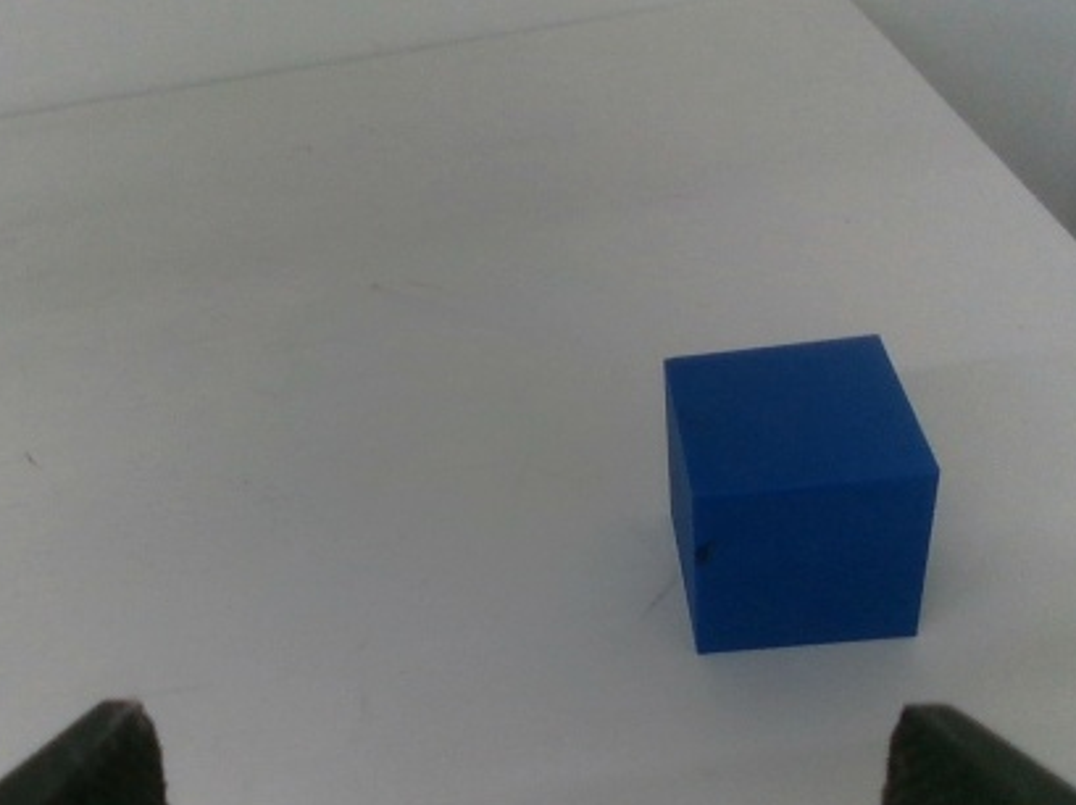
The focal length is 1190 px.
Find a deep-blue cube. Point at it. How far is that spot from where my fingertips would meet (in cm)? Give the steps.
Where the fingertips would meet: at (529, 781), depth ≈ 11.9 cm
Deep-blue cube: at (806, 474), depth ≈ 24.8 cm
Forward = object depth - fingertip depth = 24.8 - 11.9 = 12.9 cm
Right of the fingertips ≈ 6.5 cm
Down from the fingertips ≈ -2.9 cm
Total distance = √(forward² + right² + down²) = √(12.9² + 6.5² + (-2.9)²) = 14.7 cm
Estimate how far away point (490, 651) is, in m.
0.292
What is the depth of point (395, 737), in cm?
27.5
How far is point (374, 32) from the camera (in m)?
0.604
